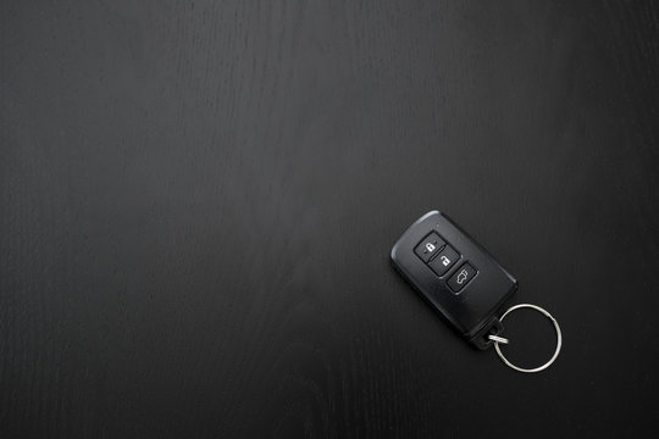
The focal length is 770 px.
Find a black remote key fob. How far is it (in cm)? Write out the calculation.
Pixel: (454, 276)
Opposite edges: (410, 226), (500, 331)
Size in the image = sqrt((500 - 410)^2 + (331 - 226)^2) = 138 px
True size ≈ 6.3 cm
Depth = focal length * true size / size in the image = 770 * 6.3 / 138 = 35.2 cm
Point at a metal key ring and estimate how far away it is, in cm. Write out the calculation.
Pixel: (502, 340)
Opposite edges: (504, 362), (553, 317)
Size in the image = sqrt((553 - 504)^2 + (362 - 317)^2) = 67 px
True size ≈ 3.0 cm
Depth = focal length * true size / size in the image = 770 * 3.0 / 67 = 34.5 cm
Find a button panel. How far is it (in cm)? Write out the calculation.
Pixel: (444, 261)
Opposite edges: (422, 239), (468, 282)
Size in the image = sqrt((468 - 422)^2 + (282 - 239)^2) = 63 px
True size ≈ 2.8 cm
Depth = focal length * true size / size in the image = 770 * 2.8 / 63 = 34.2 cm
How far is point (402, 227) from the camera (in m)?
0.369
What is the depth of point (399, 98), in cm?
39.1
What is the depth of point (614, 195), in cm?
36.9
